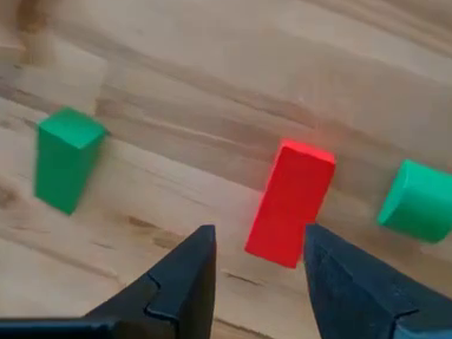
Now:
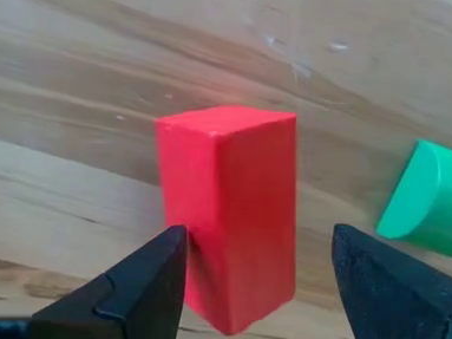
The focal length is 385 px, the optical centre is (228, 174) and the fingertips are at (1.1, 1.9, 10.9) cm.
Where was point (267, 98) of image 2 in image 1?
[306, 134]
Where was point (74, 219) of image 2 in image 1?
[186, 200]
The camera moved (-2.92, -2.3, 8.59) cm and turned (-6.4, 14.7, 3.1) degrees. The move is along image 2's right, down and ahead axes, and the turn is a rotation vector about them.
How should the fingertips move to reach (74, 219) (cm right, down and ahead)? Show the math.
Same point in image 1: (186, 200)
Lens distortion: small
With the camera's turn undone = (186, 200) rotated by (6.4, -14.7, -3.1) degrees = (81, 162)
Parallax in y = 162 − 219 = -57 px
Pixels from centre = 162 − 174 = -12 px
Depth = (focal length × move down − pixels from centre × move ahead) ÷ parallax = (385 × (-2.3) − (-12) × 8.59) ÷ (-57) = (-885.5 − (-103.08)) ÷ (-57) = -782.42 ÷ (-57) = 13.7 cm
Right of the camera = (x − centre x) × depth ÷ focal length = (74 − 228) × 13.7 ÷ 385 = -5.5 cm
Down from the camera = (y − centre y) × depth ÷ focal length = (219 − 174) × 13.7 ÷ 385 = 1.6 cm
From the fingertips = (right, down, depth) − fingertips = (-5.5, 1.6, 13.7) − (1.1, 1.9, 10.9) = (-6.6, -0.3, 2.8) cm
Is that point where the fingertips would close? no
